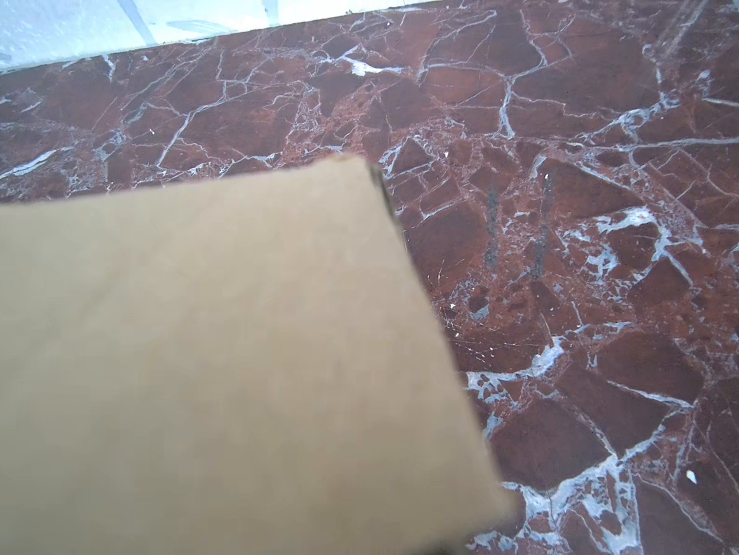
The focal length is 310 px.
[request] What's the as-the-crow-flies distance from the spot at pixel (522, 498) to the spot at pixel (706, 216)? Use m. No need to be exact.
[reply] roughly 0.28 meters
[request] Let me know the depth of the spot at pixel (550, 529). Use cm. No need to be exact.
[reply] 22 centimeters from the camera.
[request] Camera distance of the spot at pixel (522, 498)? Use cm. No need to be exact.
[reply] The spot at pixel (522, 498) sits about 23 centimeters away.
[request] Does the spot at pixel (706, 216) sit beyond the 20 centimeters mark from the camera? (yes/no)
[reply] Yes
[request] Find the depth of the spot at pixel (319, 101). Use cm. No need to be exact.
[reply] 39 centimeters.
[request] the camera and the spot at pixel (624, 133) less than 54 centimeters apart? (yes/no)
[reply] Yes
